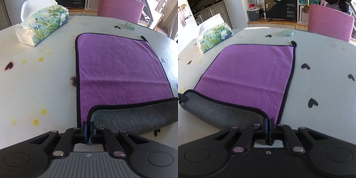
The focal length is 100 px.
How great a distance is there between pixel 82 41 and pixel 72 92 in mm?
162

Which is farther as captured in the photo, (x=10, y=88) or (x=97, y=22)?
(x=97, y=22)

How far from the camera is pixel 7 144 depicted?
138 mm

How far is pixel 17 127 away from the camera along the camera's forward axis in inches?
6.26

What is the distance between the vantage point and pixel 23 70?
0.216 meters

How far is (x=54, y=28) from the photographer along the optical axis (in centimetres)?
27.7

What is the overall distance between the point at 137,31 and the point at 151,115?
0.380 metres

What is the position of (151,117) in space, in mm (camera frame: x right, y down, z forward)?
(131, 57, 180)

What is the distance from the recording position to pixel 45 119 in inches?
6.97

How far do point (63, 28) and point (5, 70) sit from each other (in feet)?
0.761

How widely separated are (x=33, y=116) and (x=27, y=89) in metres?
0.064

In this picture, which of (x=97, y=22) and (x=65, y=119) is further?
(x=97, y=22)

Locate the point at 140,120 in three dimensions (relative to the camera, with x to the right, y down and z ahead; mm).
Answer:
(101, 59, 175)

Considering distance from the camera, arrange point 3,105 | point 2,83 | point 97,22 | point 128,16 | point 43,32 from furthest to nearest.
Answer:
point 128,16
point 97,22
point 43,32
point 2,83
point 3,105

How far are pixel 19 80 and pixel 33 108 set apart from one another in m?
0.086

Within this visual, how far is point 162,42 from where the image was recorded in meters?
0.386

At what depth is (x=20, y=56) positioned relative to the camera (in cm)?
23.6

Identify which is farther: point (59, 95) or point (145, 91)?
point (145, 91)

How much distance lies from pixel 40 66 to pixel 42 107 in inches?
4.05

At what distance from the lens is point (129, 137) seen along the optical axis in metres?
0.076

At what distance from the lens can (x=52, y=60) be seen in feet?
0.783

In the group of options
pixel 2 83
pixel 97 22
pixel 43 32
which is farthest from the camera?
pixel 97 22

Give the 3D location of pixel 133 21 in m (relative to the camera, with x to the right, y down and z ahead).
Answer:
(0.788, -1.253, 1.421)
